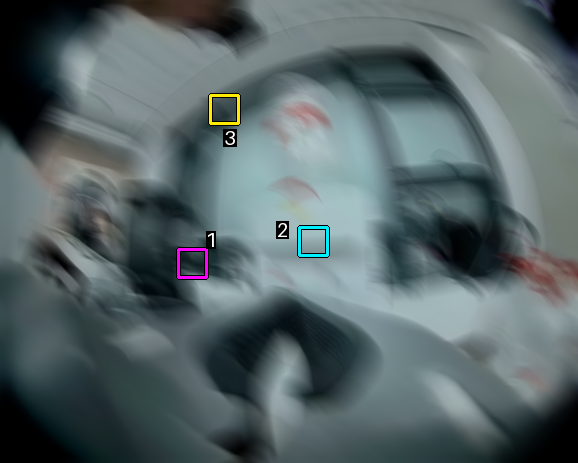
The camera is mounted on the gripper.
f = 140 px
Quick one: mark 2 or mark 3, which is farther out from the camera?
Mark 3
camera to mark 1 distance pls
1.53 meters
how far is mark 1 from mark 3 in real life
2.05 meters
